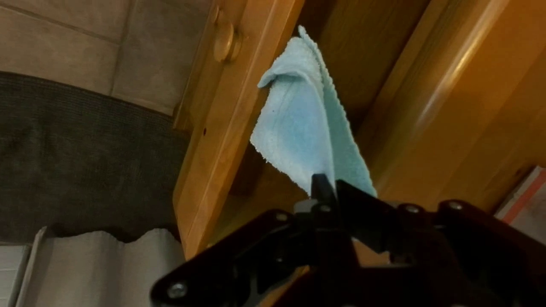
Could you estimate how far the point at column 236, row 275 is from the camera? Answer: approximately 10 cm
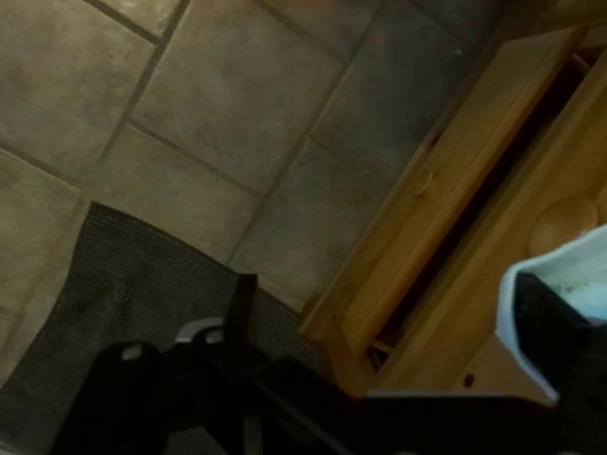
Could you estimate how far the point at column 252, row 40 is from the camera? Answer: approximately 85 cm
